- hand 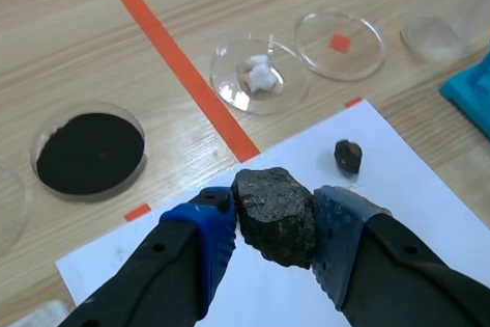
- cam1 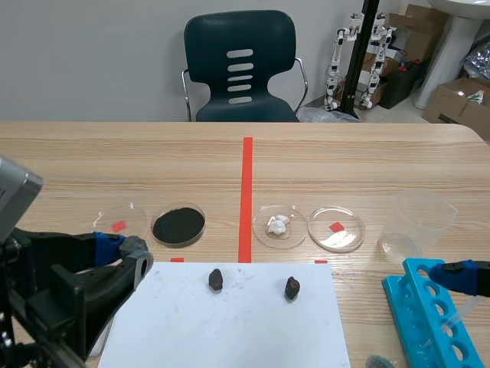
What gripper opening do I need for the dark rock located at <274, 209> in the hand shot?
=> Around 1.1 inches, I'd say.
